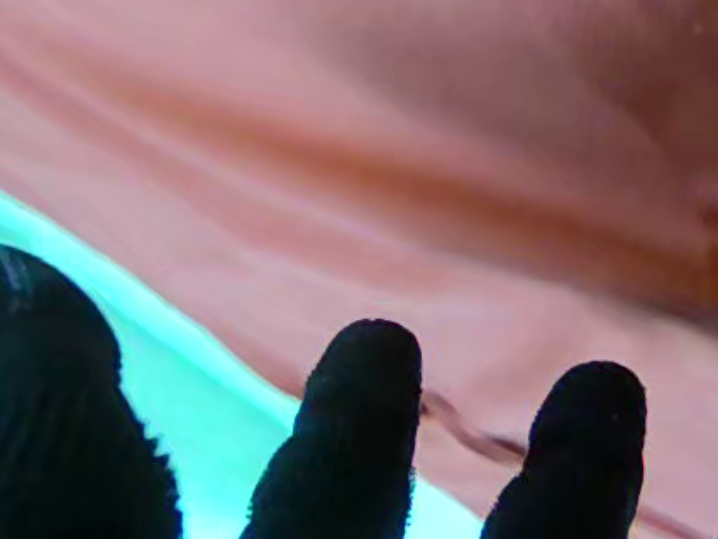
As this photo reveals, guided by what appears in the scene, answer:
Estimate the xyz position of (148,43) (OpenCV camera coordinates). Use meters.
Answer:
(-0.057, -0.062, 0.255)

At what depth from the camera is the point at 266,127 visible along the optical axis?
0.251 meters

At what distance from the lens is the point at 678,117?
159 millimetres

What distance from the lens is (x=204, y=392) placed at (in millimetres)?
528

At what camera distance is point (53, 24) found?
282mm

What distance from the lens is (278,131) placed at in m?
0.249

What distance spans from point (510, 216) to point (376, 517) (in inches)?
4.45

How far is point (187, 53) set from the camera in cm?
24.7

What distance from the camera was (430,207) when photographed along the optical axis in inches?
9.04

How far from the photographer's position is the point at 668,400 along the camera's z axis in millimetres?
229

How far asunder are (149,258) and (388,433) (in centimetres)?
29.0

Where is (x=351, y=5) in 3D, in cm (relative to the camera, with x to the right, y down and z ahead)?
(-0.1, -5.5, 19.1)

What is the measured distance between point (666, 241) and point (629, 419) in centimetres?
6.7

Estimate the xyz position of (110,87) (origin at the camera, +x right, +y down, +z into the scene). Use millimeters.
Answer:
(-76, -57, 291)

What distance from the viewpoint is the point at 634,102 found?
16.2cm

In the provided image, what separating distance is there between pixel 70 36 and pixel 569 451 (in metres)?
0.217
